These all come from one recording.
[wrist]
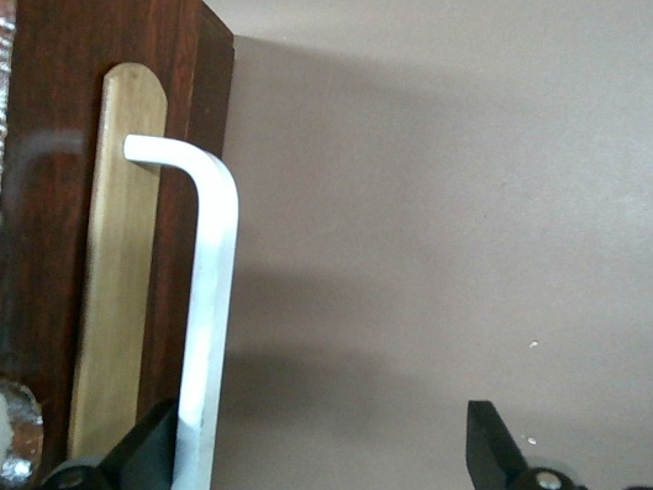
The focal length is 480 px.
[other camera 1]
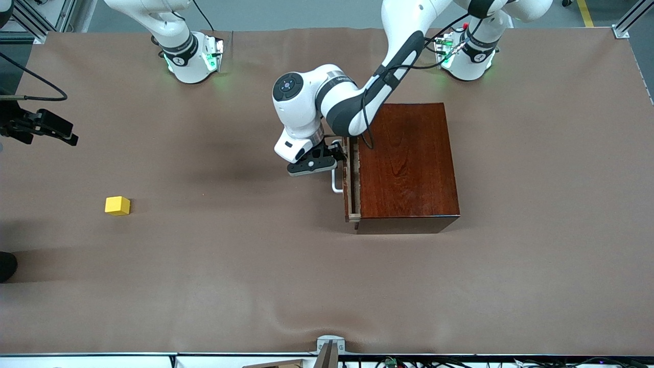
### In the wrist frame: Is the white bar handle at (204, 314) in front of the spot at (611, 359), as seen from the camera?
Yes.

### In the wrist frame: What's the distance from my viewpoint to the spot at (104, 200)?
136 mm.

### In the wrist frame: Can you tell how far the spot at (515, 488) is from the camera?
101 mm.

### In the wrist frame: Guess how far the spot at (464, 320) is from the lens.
269 mm.

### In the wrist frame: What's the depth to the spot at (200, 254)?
138 mm.

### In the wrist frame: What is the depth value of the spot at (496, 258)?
265 mm.

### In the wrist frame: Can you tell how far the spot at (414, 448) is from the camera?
276 mm.

